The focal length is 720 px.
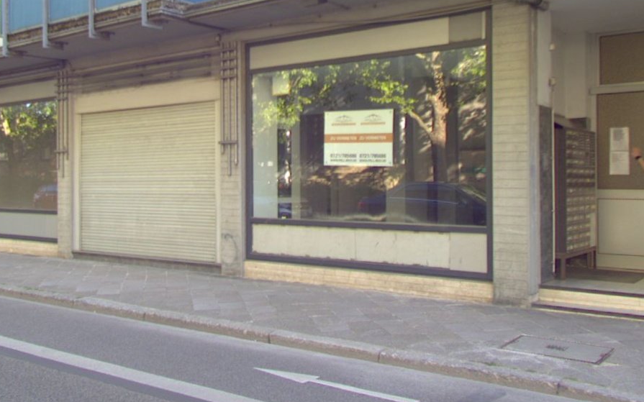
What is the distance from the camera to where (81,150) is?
12.5 m

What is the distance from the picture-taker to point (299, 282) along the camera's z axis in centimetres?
993

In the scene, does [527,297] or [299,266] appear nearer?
[527,297]

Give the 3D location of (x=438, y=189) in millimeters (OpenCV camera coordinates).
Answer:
(3061, -314, 20186)

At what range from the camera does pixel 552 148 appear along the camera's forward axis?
28.5ft

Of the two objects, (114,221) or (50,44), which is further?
(114,221)

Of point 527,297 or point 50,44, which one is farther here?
point 50,44

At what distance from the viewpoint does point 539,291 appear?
8.31m

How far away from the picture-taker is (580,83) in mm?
10140

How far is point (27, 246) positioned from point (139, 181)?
3.40m

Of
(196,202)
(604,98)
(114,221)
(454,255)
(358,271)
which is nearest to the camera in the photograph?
(454,255)

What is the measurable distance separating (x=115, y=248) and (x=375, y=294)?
5084mm

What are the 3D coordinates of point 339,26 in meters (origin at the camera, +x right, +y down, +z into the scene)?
(0.22, -2.22, 9.50)

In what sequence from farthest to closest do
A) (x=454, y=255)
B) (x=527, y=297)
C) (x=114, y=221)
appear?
(x=114, y=221) > (x=454, y=255) > (x=527, y=297)

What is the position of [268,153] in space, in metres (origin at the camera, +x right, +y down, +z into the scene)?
(-0.81, -0.69, 10.74)

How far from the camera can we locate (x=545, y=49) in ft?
27.8

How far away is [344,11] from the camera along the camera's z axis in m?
9.39

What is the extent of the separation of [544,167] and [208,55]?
16.6ft

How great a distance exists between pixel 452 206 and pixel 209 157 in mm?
7698

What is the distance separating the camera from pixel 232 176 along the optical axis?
34.2 feet

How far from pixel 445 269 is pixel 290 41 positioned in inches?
144

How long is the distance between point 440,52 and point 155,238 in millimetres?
5354

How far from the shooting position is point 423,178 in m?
15.4
